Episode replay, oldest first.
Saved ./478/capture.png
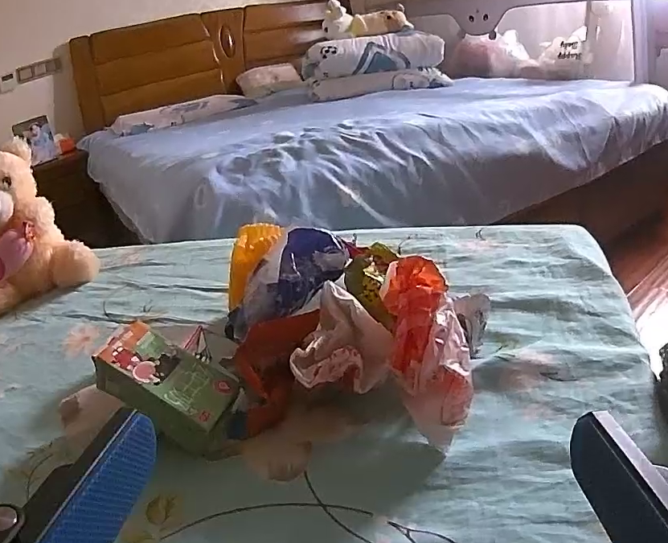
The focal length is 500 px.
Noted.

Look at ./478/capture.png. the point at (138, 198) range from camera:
107.4cm.
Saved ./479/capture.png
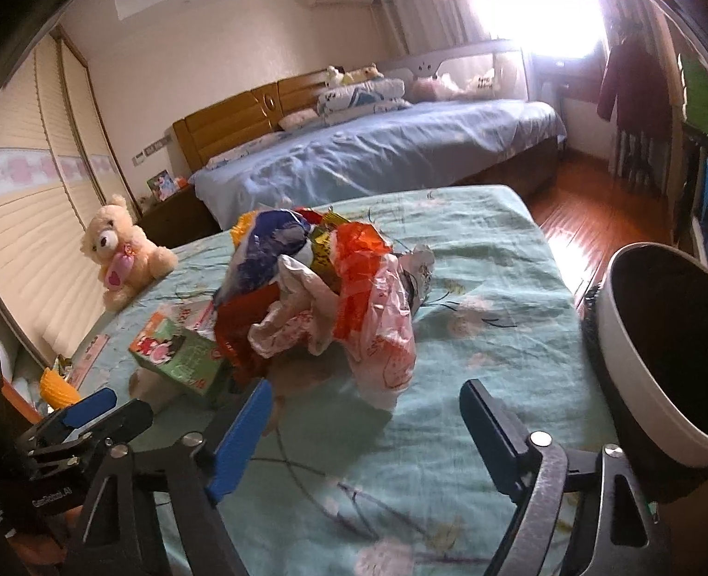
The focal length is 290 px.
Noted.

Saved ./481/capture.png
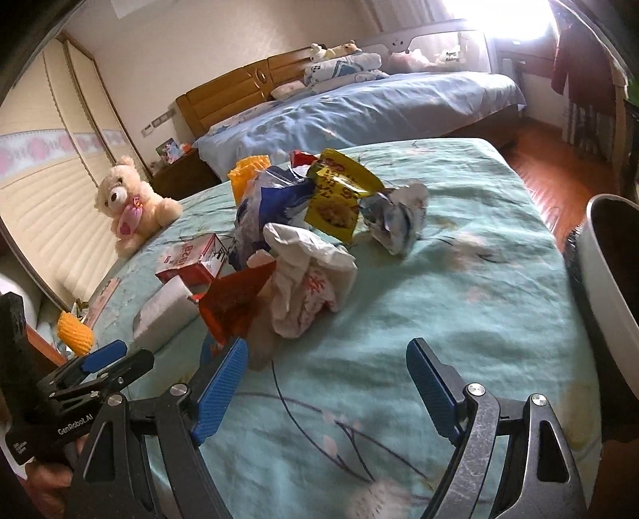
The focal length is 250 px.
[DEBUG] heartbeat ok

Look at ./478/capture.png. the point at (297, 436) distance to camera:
29.2cm.
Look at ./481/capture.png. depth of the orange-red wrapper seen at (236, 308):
16.9cm.
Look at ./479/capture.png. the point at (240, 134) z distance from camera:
211.2cm.
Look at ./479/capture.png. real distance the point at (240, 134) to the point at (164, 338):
251.8cm.
